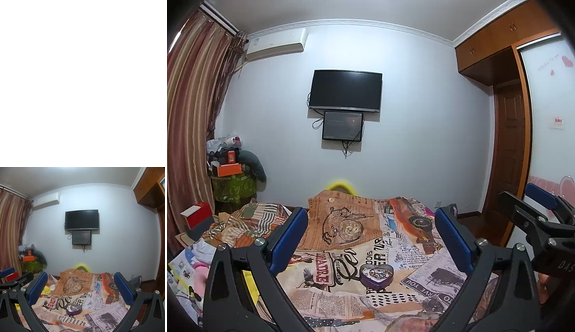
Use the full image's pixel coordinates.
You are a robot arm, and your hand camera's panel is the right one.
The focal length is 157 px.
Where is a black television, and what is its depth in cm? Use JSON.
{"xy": [345, 91], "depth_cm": 145.9}
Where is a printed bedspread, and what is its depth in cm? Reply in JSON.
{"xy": [435, 276], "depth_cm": 36.8}
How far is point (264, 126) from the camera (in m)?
1.44
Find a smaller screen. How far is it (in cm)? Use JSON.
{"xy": [343, 126], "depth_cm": 150.3}
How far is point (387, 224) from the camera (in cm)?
78.8
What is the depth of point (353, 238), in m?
0.70
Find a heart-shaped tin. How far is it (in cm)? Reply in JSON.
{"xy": [377, 275], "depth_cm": 37.2}
